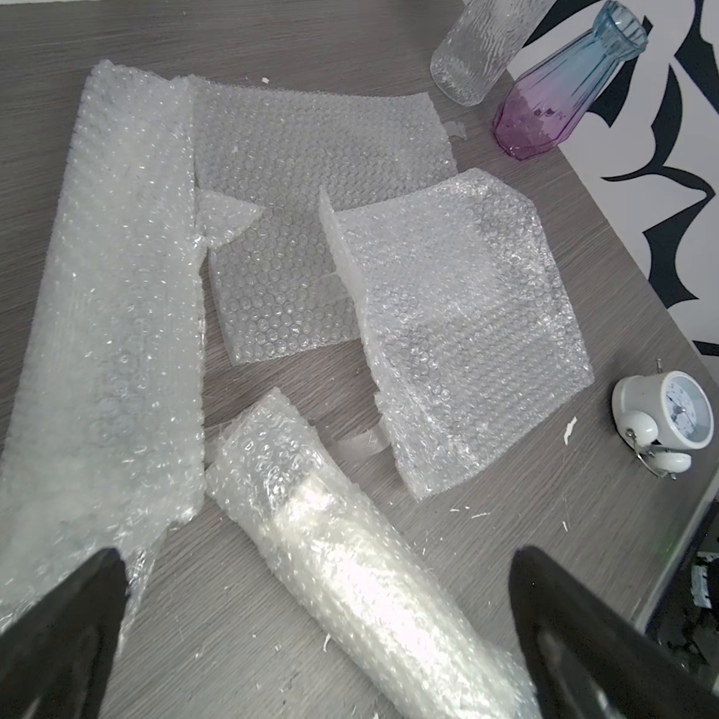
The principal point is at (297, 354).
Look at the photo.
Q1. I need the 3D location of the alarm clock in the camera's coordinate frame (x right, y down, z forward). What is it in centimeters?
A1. (34.4, 5.8, 39.5)

